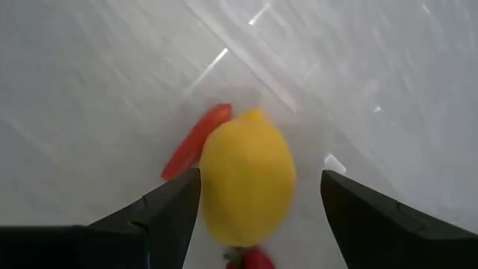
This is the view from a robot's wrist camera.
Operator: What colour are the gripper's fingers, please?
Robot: Black
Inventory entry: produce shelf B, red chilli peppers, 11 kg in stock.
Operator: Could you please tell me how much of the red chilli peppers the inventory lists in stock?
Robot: The inventory lists 11 kg of red chilli peppers.
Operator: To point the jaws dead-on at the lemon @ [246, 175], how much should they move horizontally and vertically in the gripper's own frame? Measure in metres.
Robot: Left: 0.007 metres, up: 0.002 metres.
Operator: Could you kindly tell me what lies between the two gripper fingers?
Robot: A yellow, lemon-like fruit
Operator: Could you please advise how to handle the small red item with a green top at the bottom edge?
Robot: Grip it gently to avoid bruising
